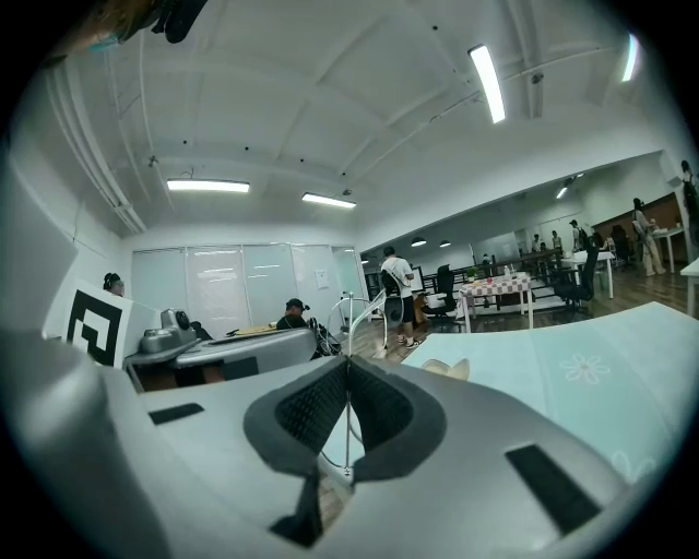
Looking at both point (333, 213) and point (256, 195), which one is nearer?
point (256, 195)

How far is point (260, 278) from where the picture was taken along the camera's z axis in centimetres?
299.7

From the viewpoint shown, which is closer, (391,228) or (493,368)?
(493,368)

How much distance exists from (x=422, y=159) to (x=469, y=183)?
3.948 ft

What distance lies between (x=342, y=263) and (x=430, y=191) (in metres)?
2.772

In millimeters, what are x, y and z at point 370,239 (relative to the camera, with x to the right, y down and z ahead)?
(591, -1036, 4473)

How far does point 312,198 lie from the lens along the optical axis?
266.7 centimetres

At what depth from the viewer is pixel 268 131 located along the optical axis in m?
1.859

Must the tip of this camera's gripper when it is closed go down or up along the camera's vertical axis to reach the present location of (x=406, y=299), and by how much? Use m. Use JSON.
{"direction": "down", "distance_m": 0.274}

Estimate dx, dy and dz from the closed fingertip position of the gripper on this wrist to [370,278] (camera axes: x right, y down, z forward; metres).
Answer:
(0.760, 0.018, 5.662)

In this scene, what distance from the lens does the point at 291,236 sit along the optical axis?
356.0 centimetres

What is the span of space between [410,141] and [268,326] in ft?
13.266

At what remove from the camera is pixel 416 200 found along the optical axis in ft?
10.972

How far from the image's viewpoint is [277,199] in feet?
11.391

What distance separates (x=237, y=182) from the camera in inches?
73.13

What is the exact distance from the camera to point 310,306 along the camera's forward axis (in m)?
3.560

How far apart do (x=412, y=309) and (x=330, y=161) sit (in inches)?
122.31

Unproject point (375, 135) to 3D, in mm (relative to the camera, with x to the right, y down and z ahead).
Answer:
(451, -2483, 2357)

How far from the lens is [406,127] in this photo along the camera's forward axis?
2.186m

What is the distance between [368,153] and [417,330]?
355.7cm

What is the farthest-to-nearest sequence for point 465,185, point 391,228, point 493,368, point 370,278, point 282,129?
point 370,278 → point 391,228 → point 465,185 → point 282,129 → point 493,368

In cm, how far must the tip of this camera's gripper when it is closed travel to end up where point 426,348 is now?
71.5

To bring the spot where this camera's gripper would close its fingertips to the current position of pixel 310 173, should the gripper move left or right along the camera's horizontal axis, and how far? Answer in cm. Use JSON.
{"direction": "left", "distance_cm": 75.0}

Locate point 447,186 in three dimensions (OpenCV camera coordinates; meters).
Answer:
(1.975, -1.838, 2.797)

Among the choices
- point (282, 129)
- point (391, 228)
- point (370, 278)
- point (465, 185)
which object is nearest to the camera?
point (282, 129)

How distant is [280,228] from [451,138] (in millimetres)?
4107

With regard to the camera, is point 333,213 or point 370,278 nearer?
point 333,213
